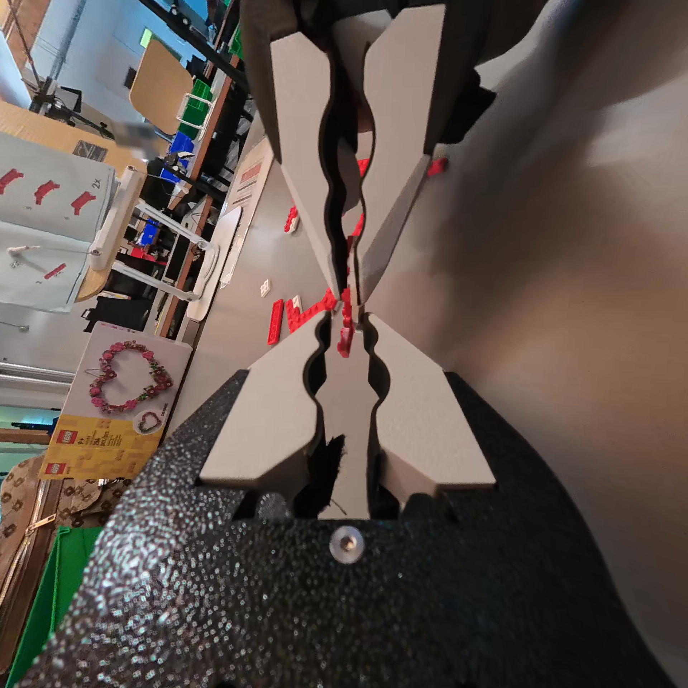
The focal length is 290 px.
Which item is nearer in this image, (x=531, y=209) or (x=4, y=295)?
(x=531, y=209)

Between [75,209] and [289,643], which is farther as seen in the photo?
[75,209]

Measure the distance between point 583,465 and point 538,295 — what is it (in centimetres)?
6.9

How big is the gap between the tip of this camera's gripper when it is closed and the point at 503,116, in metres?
0.148

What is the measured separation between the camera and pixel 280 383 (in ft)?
0.296

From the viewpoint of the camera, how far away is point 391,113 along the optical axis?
0.345 feet

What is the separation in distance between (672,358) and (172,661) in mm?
145

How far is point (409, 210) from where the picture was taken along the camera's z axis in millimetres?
119

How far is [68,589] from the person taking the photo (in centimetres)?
26.3

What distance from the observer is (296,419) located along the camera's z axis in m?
0.078

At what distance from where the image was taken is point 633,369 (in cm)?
9.9

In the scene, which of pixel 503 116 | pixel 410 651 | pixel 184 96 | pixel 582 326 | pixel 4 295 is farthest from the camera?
pixel 184 96

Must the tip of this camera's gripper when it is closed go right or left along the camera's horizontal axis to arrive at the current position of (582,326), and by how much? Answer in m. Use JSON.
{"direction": "right", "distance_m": 0.093}

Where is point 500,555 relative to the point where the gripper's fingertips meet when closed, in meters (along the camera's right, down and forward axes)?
(0.026, 0.051, -0.103)

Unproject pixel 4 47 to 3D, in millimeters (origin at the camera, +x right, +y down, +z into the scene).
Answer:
(-3645, -3187, 3099)

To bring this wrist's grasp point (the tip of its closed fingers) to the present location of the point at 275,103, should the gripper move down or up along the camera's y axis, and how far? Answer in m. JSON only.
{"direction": "up", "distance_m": 0.083}

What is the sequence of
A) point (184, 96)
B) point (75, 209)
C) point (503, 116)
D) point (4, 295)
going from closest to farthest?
point (503, 116) < point (4, 295) < point (75, 209) < point (184, 96)

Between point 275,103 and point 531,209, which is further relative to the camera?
point 531,209

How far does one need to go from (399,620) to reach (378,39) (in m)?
0.156

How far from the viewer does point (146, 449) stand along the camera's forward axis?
1.640 feet

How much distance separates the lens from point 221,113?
1641 mm

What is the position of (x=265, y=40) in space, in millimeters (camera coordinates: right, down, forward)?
(-30, -117, 112)

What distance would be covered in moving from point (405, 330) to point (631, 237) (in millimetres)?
103

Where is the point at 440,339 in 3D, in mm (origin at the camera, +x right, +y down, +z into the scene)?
(53, -2, 158)

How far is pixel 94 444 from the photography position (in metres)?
0.456

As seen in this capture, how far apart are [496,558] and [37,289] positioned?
0.552 meters

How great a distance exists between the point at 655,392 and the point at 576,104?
0.451 feet
